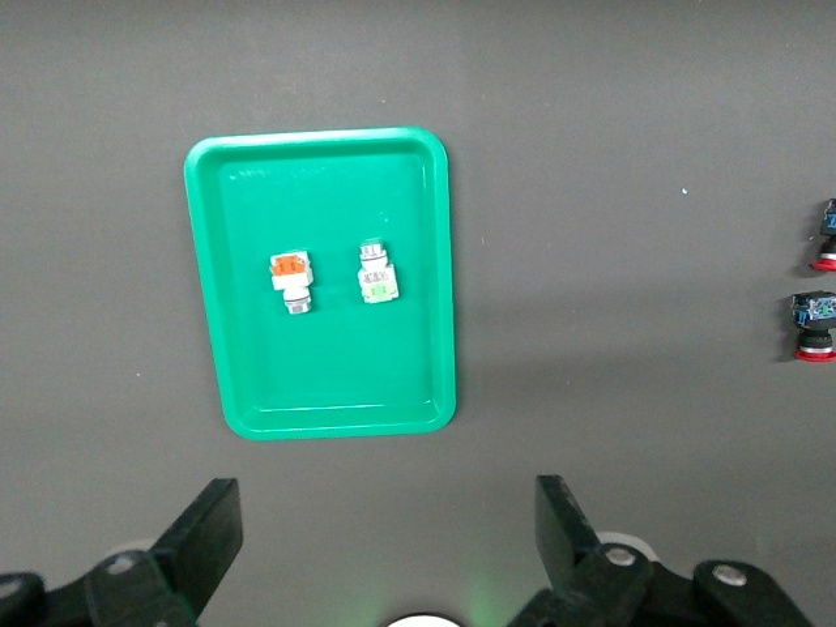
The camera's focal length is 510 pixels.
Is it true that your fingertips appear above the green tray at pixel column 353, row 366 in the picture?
No.
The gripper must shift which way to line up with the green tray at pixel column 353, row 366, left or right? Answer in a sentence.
Relative to the gripper, the green tray at pixel column 353, row 366 is on the left.
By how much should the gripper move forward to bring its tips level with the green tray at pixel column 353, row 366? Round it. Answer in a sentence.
The axial distance from the jaws to the green tray at pixel column 353, row 366 is 42 centimetres.
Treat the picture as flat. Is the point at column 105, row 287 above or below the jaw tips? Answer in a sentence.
The point at column 105, row 287 appears above the jaw tips in the picture.
